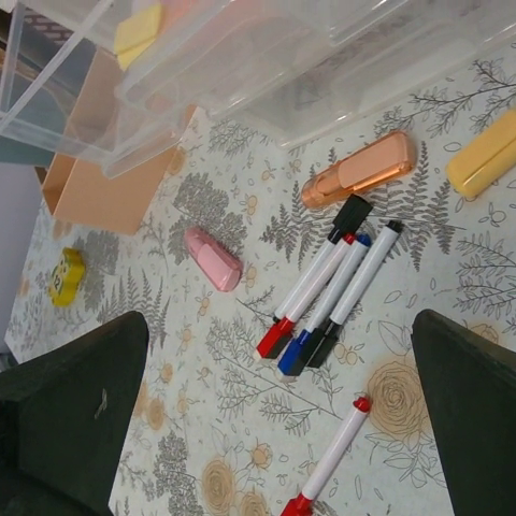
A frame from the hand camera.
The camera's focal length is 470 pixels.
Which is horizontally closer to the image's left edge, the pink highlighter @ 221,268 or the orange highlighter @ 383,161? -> the pink highlighter
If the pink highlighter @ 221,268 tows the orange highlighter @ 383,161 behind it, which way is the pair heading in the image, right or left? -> left
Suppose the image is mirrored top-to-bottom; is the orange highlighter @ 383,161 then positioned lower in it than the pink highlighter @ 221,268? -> yes
